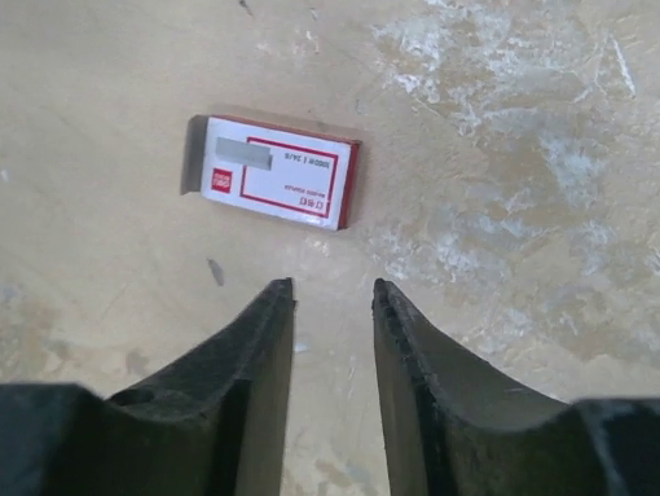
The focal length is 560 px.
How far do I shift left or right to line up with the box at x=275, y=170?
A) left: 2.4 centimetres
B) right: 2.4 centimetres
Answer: A
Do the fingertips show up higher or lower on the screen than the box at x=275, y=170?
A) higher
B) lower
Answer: B
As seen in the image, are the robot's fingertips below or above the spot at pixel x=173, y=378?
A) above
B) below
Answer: A
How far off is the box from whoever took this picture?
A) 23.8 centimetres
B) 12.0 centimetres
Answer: A
